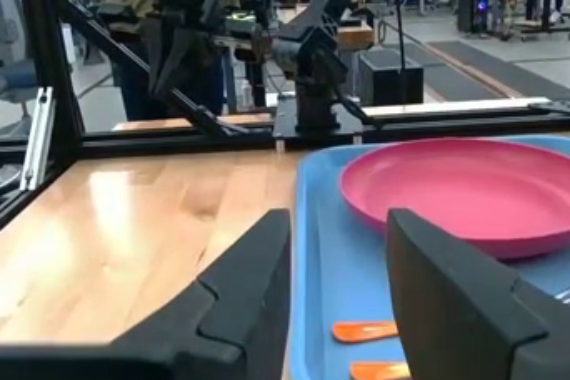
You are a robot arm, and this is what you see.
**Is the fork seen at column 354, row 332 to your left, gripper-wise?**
No

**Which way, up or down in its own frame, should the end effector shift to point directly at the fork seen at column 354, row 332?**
Down

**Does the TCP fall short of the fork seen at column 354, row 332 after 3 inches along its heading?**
Yes

